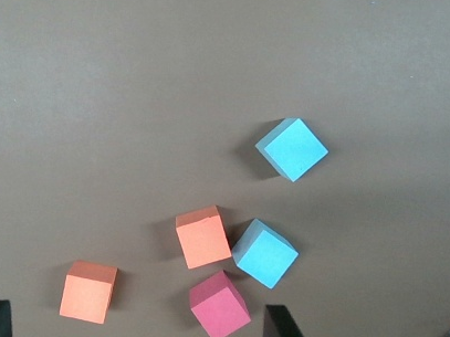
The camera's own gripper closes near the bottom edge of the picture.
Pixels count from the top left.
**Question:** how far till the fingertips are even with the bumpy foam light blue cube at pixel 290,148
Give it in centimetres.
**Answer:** 38.7 cm.

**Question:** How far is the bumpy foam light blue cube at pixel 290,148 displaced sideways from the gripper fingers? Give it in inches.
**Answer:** Right: 6.7 in.

